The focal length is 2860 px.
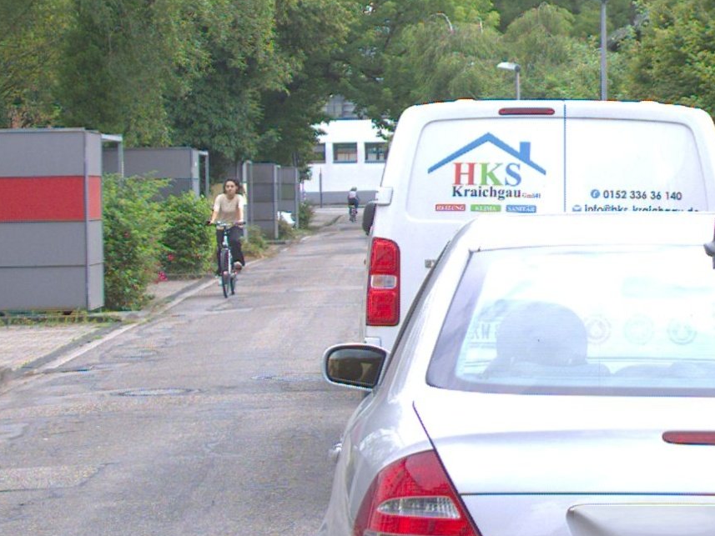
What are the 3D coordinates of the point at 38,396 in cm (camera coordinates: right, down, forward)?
(-247, 99, 2235)

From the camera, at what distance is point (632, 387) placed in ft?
18.3

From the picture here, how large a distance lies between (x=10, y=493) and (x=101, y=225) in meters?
20.5

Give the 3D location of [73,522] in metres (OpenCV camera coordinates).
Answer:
(-1.30, 1.16, 13.26)

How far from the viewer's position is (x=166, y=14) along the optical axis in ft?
165

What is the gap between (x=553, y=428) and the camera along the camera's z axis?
5.67 meters

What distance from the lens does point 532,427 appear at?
568 centimetres

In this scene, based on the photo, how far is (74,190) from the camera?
1386 inches

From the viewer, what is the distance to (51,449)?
56.7 feet

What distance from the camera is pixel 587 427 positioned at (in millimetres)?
5497

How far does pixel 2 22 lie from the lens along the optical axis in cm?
5096

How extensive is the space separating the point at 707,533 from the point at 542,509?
1.04ft

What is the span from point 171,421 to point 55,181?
54.7 ft

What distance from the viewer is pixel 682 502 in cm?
547

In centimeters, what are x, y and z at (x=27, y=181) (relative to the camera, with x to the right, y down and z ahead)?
(-404, -106, 3522)
